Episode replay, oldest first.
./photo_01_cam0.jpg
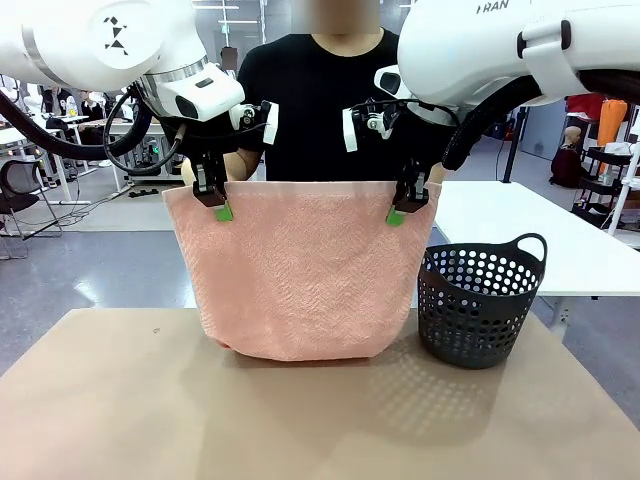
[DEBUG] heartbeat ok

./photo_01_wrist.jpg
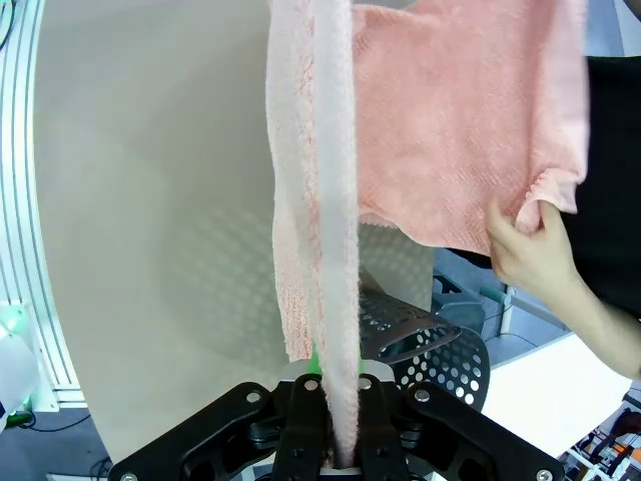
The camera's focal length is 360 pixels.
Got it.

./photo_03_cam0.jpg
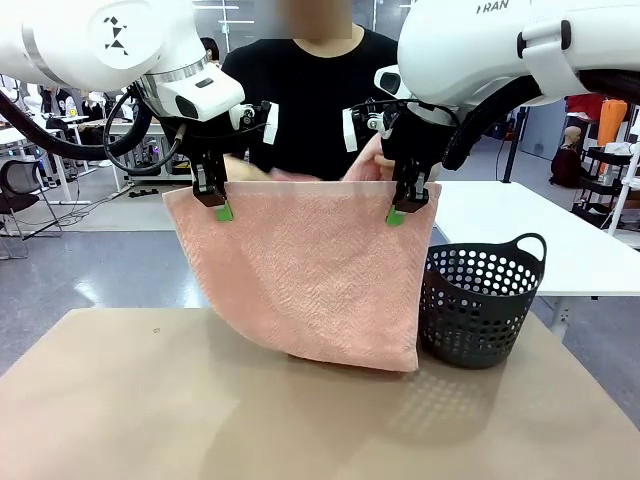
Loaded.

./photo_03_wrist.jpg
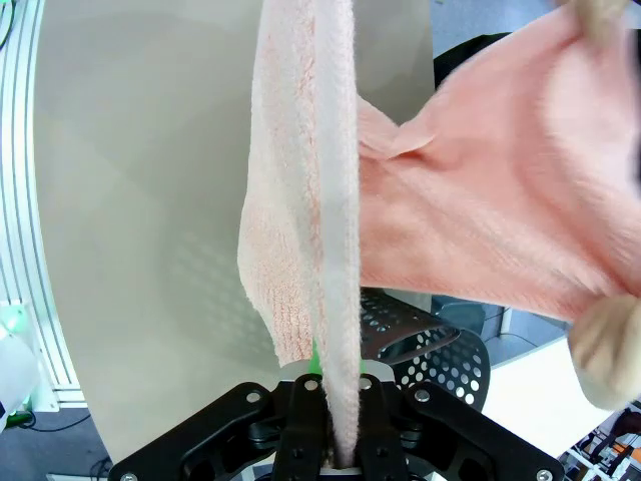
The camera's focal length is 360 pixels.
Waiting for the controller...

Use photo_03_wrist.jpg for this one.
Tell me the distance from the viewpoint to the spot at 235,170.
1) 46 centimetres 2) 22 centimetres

1) 46 centimetres

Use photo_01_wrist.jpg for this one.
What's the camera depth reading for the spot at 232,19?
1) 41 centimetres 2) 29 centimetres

1) 41 centimetres

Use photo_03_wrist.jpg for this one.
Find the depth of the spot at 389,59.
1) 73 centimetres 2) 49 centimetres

2) 49 centimetres

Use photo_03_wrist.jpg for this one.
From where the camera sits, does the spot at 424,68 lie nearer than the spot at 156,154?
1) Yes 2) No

2) No

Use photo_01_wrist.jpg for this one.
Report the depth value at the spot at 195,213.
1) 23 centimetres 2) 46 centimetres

2) 46 centimetres

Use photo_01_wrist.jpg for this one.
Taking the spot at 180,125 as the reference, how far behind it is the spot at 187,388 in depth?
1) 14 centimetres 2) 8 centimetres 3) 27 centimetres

2) 8 centimetres

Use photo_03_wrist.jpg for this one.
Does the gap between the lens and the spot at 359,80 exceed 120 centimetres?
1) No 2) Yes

1) No

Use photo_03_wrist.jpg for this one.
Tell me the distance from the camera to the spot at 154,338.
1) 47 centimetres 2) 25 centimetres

1) 47 centimetres

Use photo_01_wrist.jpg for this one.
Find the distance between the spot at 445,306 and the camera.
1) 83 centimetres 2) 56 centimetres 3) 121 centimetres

3) 121 centimetres

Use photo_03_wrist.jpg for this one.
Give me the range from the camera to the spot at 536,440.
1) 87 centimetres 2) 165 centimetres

1) 87 centimetres

